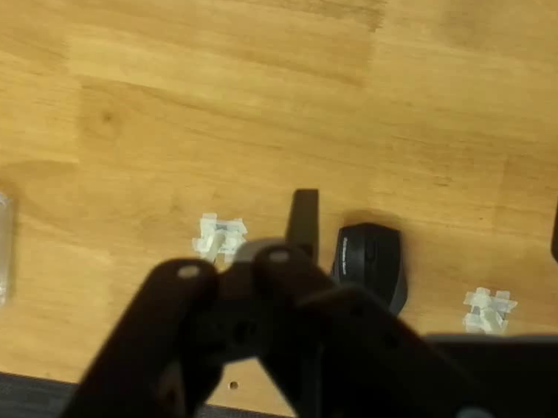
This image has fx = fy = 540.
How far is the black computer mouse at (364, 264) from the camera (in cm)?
46.2
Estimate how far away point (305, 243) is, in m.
0.131
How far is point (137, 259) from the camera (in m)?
0.490
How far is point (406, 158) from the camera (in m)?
0.465
